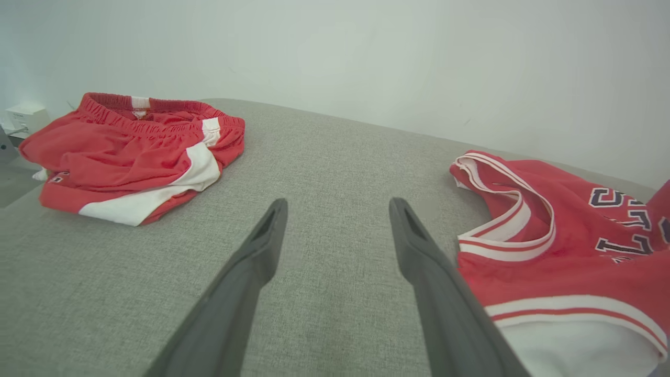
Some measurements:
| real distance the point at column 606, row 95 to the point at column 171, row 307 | 89 centimetres. |
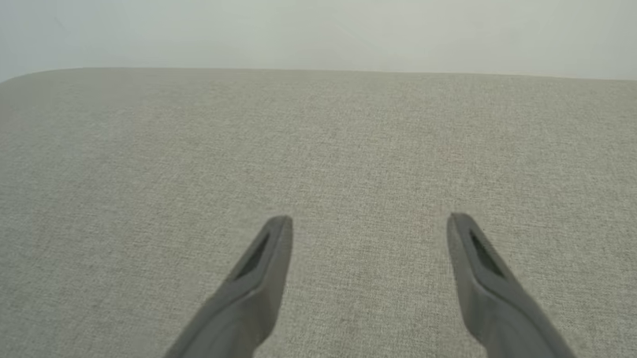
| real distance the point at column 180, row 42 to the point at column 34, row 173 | 44 centimetres. |
